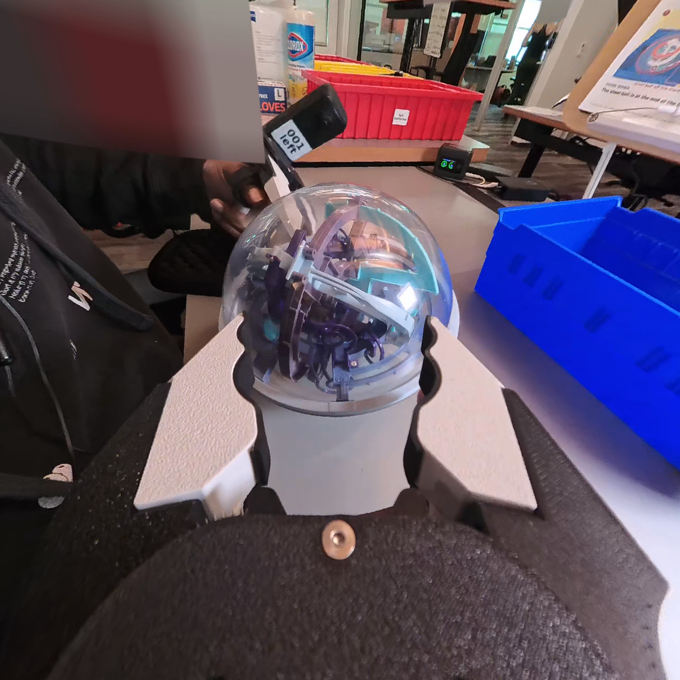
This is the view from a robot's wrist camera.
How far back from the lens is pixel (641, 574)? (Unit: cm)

17.5

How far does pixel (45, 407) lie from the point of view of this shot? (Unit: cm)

14.4

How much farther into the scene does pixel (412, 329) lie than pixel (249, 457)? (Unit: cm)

7.7

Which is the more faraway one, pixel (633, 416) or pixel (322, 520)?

pixel (633, 416)

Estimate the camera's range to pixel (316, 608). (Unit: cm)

4.2

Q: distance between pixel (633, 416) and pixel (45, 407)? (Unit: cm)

41.4

